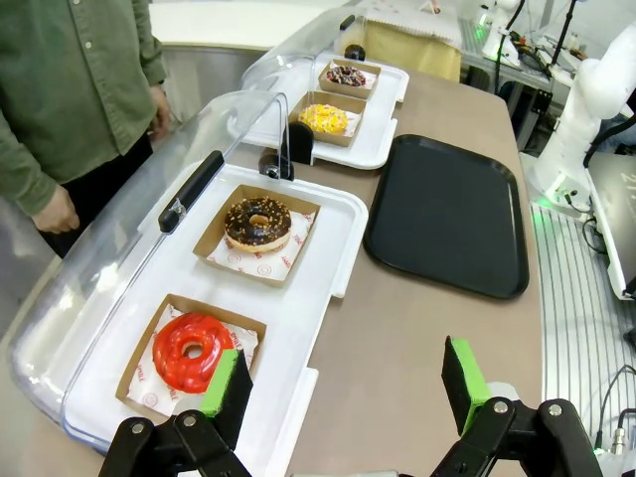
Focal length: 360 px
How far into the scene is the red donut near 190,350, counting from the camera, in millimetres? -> 367
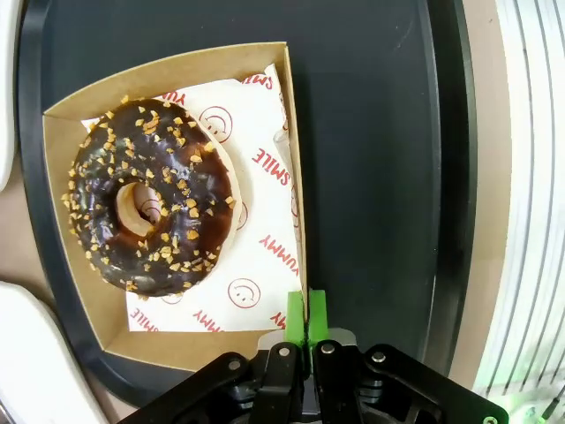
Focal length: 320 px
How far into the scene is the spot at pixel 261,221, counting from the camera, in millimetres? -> 156
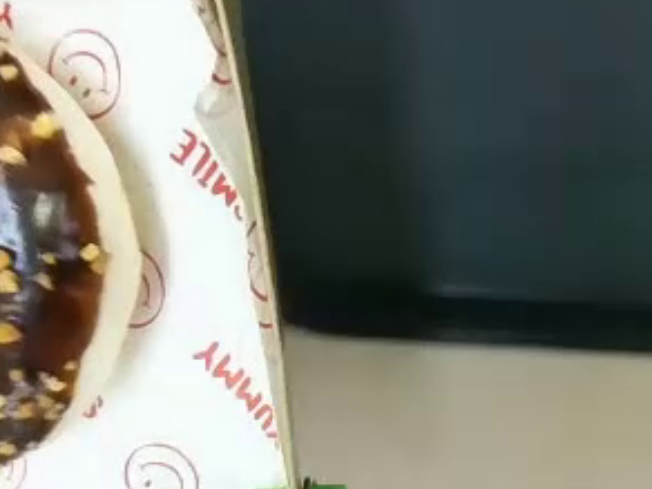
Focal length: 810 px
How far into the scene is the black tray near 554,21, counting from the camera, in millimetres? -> 241
